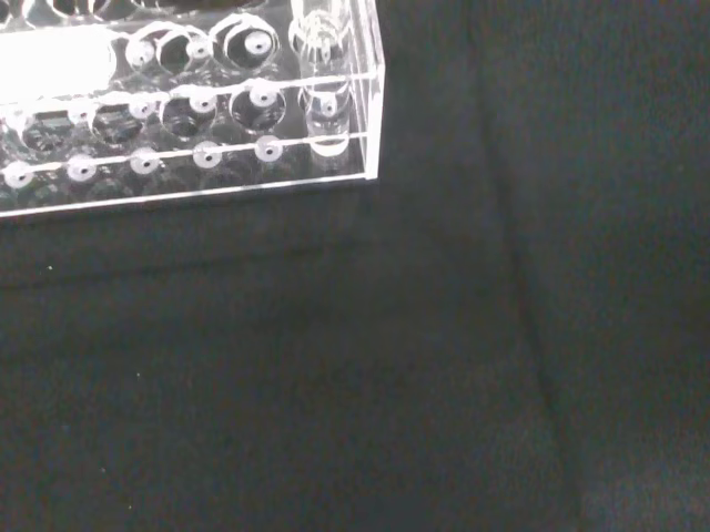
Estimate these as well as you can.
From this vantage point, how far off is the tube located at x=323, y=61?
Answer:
About 213 mm from the camera.
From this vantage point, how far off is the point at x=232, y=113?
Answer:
About 239 mm from the camera.
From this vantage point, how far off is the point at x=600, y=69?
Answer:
About 285 mm from the camera.
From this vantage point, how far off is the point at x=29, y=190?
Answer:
About 263 mm from the camera.
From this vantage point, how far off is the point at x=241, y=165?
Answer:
About 267 mm from the camera.
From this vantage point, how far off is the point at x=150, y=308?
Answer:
About 251 mm from the camera.
